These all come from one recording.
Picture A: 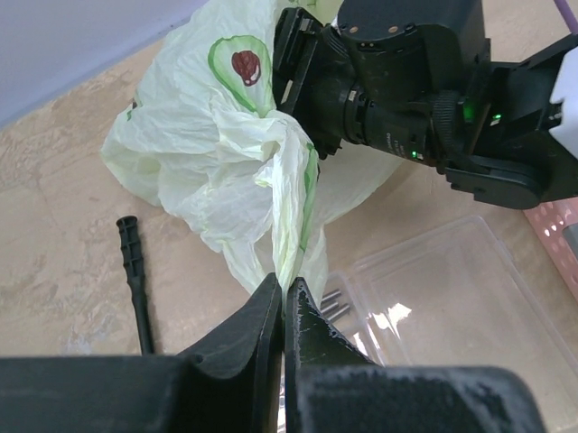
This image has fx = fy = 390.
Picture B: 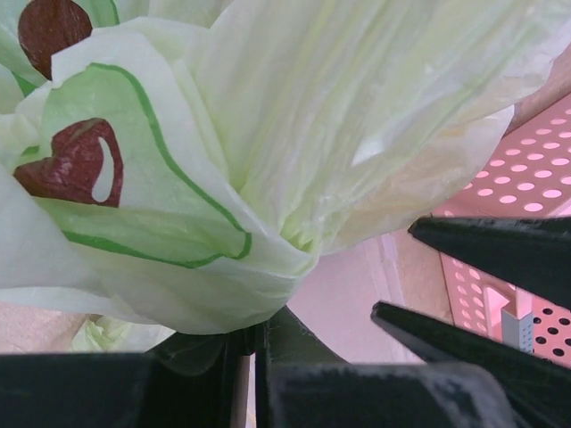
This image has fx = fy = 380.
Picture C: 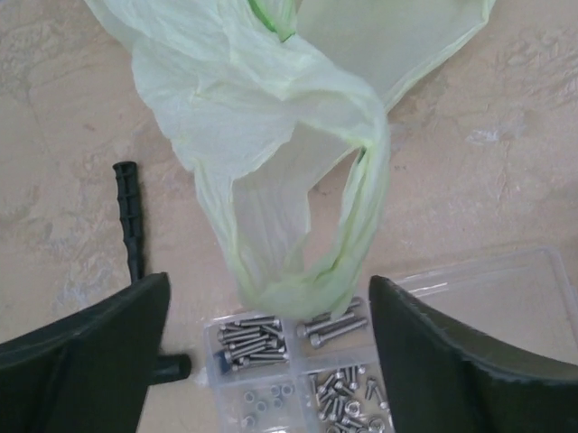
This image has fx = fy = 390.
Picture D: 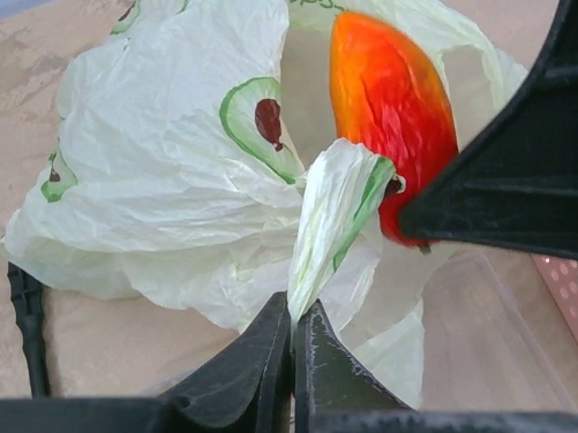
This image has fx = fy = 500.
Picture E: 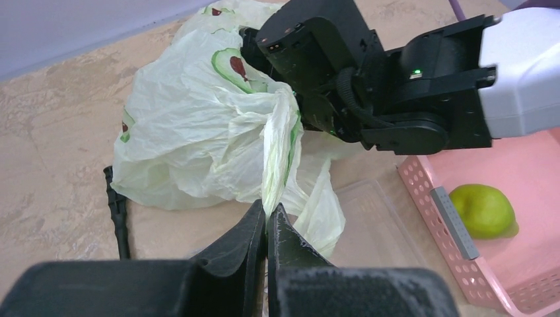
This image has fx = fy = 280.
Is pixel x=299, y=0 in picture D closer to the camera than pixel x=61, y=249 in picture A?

Yes

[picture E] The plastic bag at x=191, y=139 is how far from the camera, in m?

0.243

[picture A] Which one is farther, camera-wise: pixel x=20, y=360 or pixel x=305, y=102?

pixel x=305, y=102

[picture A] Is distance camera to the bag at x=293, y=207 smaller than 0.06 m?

No

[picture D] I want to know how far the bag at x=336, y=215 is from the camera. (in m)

0.133

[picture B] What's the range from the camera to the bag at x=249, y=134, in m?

0.082

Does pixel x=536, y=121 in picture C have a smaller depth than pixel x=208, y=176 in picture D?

No

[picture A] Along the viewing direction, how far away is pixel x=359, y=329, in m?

0.348

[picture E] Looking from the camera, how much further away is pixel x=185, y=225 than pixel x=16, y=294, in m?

0.339

